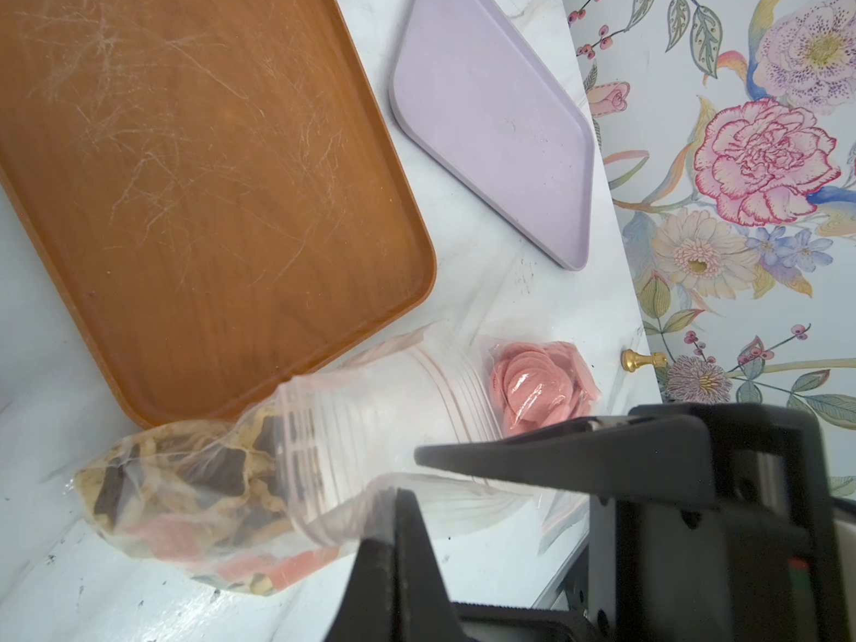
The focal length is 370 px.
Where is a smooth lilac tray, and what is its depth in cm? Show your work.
Position in the image: (480, 102)
Edge pixels: (410, 16), (588, 242)
Span in pixels = sqrt((588 - 410)^2 + (242 - 16)^2) = 288 px
Real span: about 31.3 cm
Distance = focal length * real span / span in pixels = 370 * 31.3 / 288 = 40.2 cm
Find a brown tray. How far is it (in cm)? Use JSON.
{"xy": [174, 116], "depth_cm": 20.4}
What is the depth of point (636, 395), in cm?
50.9
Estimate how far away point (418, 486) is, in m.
0.12
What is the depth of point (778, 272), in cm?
49.4
